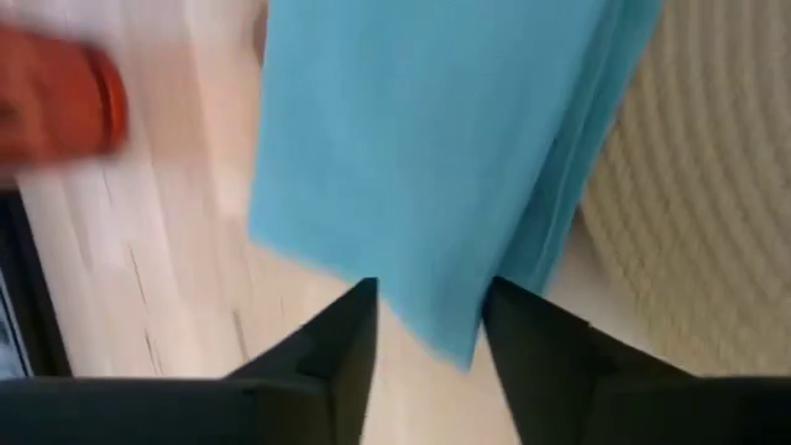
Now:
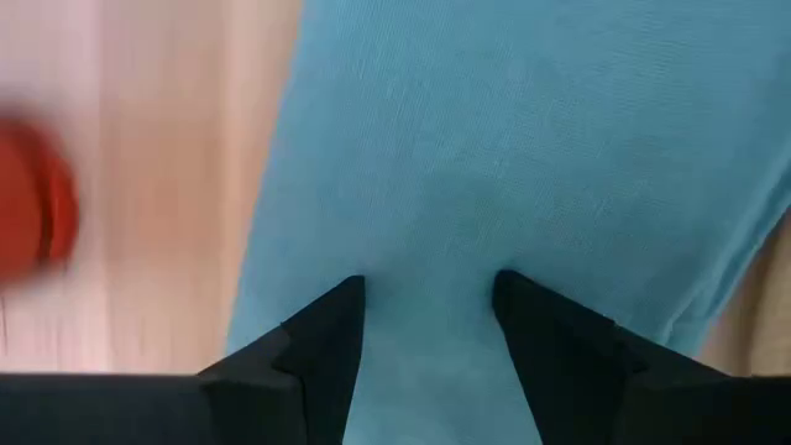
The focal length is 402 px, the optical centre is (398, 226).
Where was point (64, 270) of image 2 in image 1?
[132, 146]
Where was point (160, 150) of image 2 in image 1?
[162, 48]
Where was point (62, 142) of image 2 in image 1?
[117, 61]
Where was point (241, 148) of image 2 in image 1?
[200, 31]
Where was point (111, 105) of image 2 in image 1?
[135, 27]
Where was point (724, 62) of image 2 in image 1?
out of view
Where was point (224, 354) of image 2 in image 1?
[217, 180]
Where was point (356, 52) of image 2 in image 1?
out of view
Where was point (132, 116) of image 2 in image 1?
[145, 31]
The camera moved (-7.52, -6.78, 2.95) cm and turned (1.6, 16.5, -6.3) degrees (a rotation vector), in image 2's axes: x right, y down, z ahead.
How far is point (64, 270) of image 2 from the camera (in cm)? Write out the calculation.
In image 1: (132, 146)
Lens distortion: small
Without the rotation = (132, 146) rotated by (-1.6, -16.5, 6.3) degrees = (-63, 92)
Shift in y = 92 - 270 = -178 px
Pixels from centre = 92 - 226 = -134 px
Depth = (focal length * move down - pixels from centre * move ahead) / shift = (402 * (-6.78) - (-134) * 2.95) / (-178) = (-2725.56 - (-395.3)) / (-178) = -2330.26 / (-178) = 13.1 cm
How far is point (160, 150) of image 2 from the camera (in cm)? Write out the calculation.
In image 1: (162, 48)
Lens distortion: small
Without the rotation = (162, 48) rotated by (-1.6, -16.5, 6.3) degrees = (3, -19)
Shift in y = -19 - 150 = -169 px
Pixels from centre = -19 - 226 = -245 px
Depth = (focal length * move down - pixels from centre * move ahead) / shift = (402 * (-6.78) - (-245) * 2.95) / (-169) = (-2725.56 - (-722.75)) / (-169) = -2002.81 / (-169) = 11.9 cm
